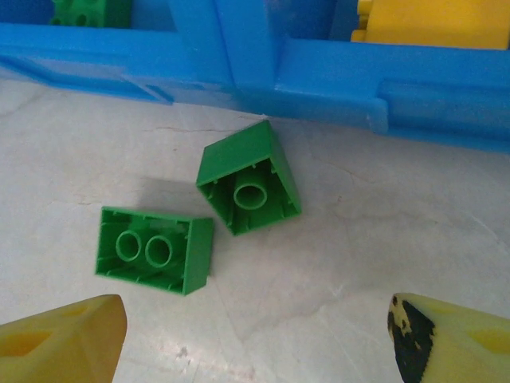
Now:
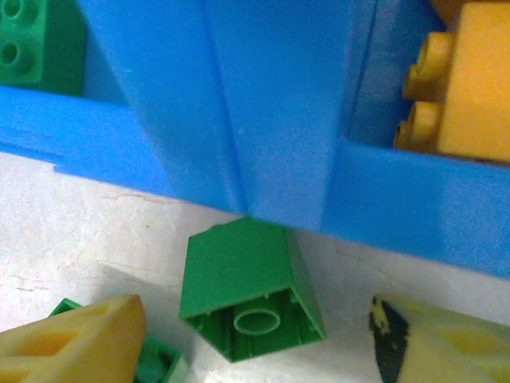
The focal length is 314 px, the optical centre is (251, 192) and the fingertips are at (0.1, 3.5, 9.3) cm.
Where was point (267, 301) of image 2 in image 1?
[255, 175]
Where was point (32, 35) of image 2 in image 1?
[96, 9]
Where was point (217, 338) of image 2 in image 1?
[222, 208]
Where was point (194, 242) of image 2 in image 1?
[207, 150]
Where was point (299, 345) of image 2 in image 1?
[282, 219]
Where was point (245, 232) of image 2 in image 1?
[242, 135]
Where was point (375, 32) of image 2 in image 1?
out of view
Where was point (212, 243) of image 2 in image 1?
[219, 146]
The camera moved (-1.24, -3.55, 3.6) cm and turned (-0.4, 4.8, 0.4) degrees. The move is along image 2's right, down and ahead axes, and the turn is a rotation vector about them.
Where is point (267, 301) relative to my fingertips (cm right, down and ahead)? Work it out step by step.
In image 1: (255, 175)
Lens distortion: small
Without the rotation = (255, 175) rotated by (0.4, -4.8, -0.4) degrees = (229, 173)
Parallax in y = 173 - 301 = -128 px
Pixels from centre = 173 - 192 = -19 px
Depth = (focal length * move down - pixels from centre * move ahead) / parallax = (314 * (-3.55) - (-19) * 3.6) / (-128) = (-1114.7 - (-68.4)) / (-128) = -1046.3 / (-128) = 8.2 cm
Right of the camera = (x - centre x) * depth / focal length = (267 - 251) * 8.2 / 314 = 0.4 cm
Down from the camera = (y - centre y) * depth / focal length = (301 - 192) * 8.2 / 314 = 2.8 cm
From the fingertips = (right, down, depth) - fingertips = (0.4, 2.8, 8.2) - (0.1, 3.5, 9.3) = (0.3, -0.7, -1.1) cm
Between the fingers? maybe
